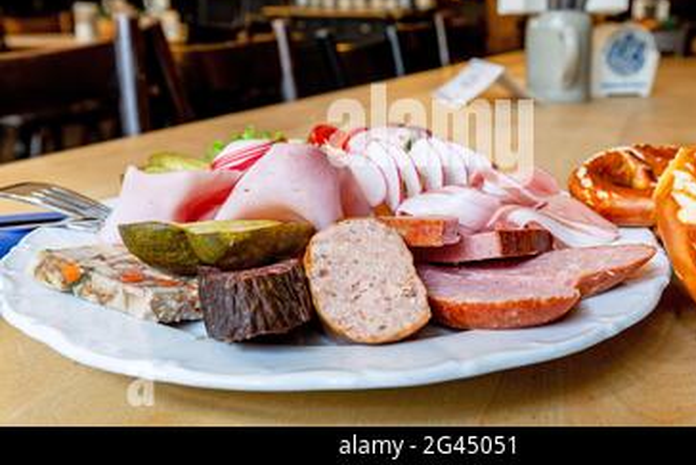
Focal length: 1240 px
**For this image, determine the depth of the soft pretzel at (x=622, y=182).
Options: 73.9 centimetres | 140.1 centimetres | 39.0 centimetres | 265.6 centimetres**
73.9 centimetres

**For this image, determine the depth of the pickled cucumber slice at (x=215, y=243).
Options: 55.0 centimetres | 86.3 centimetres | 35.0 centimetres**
55.0 centimetres

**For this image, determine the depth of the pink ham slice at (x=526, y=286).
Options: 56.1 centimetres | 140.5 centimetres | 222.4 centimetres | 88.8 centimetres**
56.1 centimetres

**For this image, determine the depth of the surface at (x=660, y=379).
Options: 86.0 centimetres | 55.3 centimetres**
55.3 centimetres

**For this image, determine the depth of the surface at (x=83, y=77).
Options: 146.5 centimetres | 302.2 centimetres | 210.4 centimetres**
146.5 centimetres

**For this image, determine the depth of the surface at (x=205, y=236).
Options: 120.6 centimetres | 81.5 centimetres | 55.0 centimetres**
55.0 centimetres

